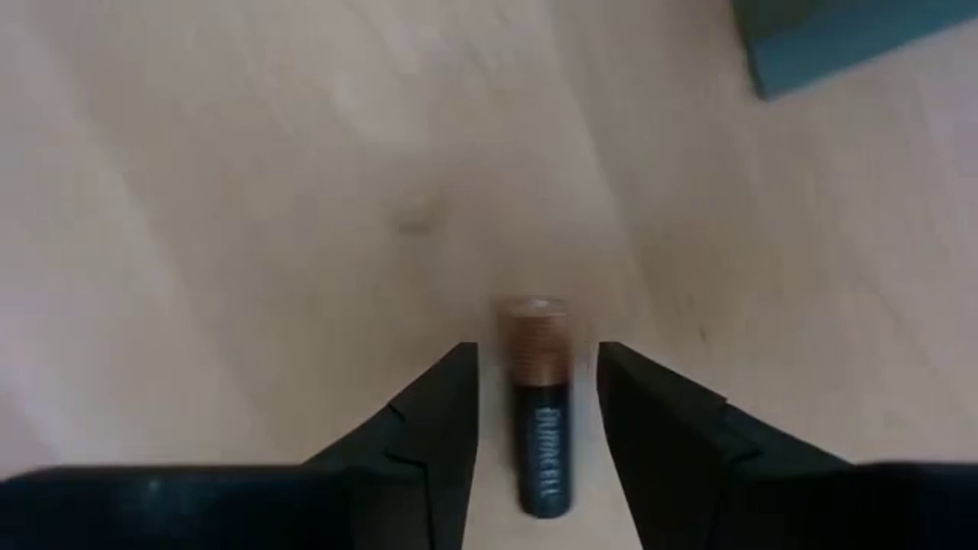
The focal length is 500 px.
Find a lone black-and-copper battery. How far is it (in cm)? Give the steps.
Pixel: (537, 411)
Opposite edges: (532, 299), (555, 517)
Span in pixels = sqrt((555 - 532)**2 + (517 - 299)**2) = 219 px
Physical span ~ 4.9 cm
Distance from the camera = focal length * physical span / span in pixels = 500 * 4.9 / 219 = 11.2 cm
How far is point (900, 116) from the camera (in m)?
0.11
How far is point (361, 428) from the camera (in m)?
0.07
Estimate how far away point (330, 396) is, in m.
0.11
